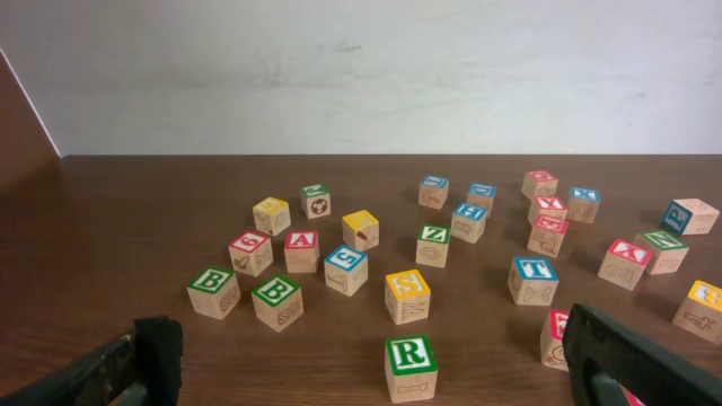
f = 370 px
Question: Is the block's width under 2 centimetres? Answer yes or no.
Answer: no

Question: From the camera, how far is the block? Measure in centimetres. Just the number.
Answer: 36.3

